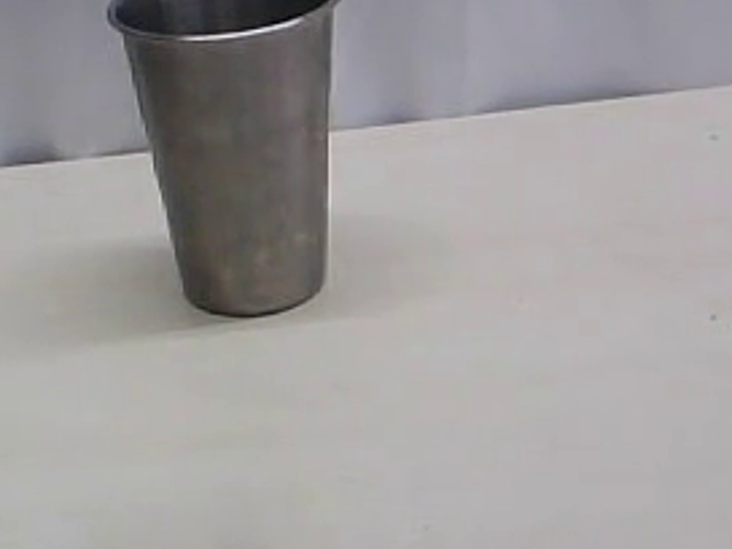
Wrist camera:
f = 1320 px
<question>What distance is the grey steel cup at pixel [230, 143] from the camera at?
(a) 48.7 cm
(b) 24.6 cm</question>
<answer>a</answer>
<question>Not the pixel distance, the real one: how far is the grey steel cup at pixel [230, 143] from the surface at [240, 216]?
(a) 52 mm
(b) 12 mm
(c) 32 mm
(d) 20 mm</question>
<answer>c</answer>
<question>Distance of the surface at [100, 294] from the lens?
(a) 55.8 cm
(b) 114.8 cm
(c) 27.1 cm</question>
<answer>a</answer>
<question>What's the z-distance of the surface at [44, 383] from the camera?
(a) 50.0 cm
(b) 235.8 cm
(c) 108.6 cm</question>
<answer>a</answer>
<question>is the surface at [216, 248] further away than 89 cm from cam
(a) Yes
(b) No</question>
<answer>b</answer>
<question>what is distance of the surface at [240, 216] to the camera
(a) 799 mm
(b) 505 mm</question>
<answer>b</answer>
